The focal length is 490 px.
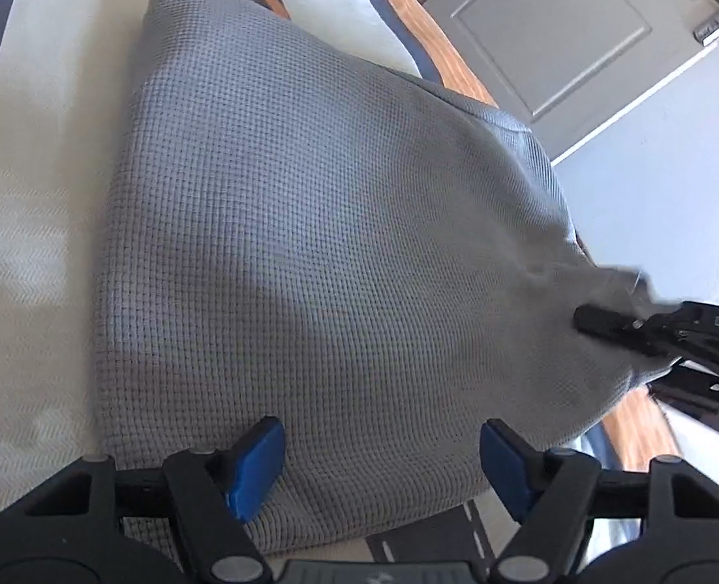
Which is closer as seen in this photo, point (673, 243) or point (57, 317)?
point (57, 317)

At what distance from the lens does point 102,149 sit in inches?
6.75

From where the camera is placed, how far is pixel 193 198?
154 millimetres

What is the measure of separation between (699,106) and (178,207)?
1.60 meters

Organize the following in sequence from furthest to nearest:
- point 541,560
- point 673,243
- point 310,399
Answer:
point 673,243 → point 310,399 → point 541,560

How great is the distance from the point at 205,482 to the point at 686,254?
161.8 centimetres

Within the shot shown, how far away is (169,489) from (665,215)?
1615 mm

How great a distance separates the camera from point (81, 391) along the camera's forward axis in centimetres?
12.5

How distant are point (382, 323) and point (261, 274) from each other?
0.05 m

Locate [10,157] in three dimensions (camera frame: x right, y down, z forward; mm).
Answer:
(-131, -54, 143)

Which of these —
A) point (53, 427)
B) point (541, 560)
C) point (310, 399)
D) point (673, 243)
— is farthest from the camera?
point (673, 243)

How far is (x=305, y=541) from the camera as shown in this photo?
13.2cm

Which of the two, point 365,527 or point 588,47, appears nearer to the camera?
point 365,527

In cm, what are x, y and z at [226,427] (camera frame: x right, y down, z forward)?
(-4.0, 4.0, 13.8)

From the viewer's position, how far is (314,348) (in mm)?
167

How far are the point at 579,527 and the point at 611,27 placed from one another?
169.1cm

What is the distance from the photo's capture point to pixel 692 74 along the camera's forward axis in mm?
1146

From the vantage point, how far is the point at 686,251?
129.4 cm

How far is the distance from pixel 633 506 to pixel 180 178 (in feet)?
0.52

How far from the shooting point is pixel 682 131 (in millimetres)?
1218

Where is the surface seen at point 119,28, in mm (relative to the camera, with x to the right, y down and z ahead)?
(-130, -146, 214)

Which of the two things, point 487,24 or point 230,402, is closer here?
point 230,402

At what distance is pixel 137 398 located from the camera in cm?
12.6
